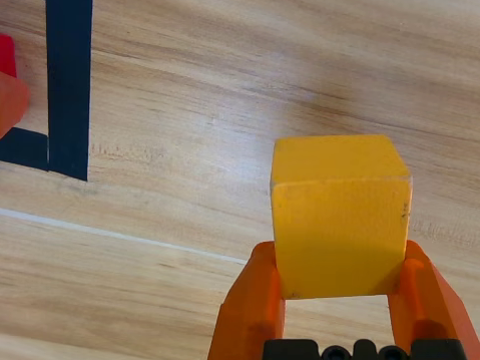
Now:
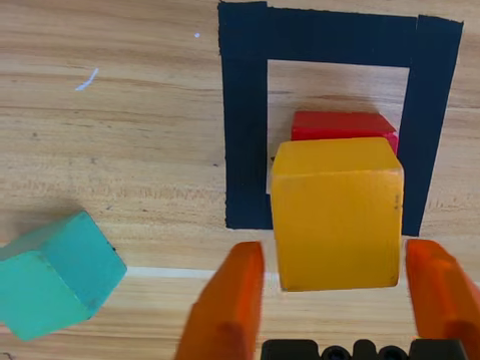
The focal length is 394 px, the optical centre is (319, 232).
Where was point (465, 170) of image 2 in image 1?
[123, 120]
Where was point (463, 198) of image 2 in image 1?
[126, 148]
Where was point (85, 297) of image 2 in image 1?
out of view
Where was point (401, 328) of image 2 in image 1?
[88, 278]
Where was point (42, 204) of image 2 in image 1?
out of view
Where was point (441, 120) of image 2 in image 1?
[88, 62]
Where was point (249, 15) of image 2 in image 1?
out of view
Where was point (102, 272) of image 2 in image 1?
out of view
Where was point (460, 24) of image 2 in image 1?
out of view
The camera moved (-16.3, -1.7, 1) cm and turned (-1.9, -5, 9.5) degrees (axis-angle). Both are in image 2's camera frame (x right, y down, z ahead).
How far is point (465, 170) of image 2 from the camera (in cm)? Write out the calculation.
Match in image 1: (123, 120)
Lens distortion: small
Without the rotation = (123, 120) rotated by (1.9, 5, -9.5) degrees = (147, 141)
Parallax in x = 147 − 465 = -318 px
Pixels from centre = 147 − 319 = -172 px
Depth = (focal length × move right − pixels from centre × move ahead) ÷ parallax = (394 × (-16.3) − (-172) × 1) ÷ (-318) = (-6422.2 − (-172)) ÷ (-318) = -6250.2 ÷ (-318) = 19.7 cm
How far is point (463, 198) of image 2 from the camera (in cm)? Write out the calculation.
Match in image 1: (126, 148)
Lens distortion: small
Without the rotation = (126, 148) rotated by (1.9, 5, -9.5) degrees = (154, 167)
Parallax in x = 154 − 463 = -309 px
Pixels from centre = 154 − 319 = -165 px
Depth = (focal length × move right − pixels from centre × move ahead) ÷ parallax = (394 × (-16.3) − (-165) × 1) ÷ (-309) = (-6422.2 − (-165)) ÷ (-309) = -6257.2 ÷ (-309) = 20.2 cm
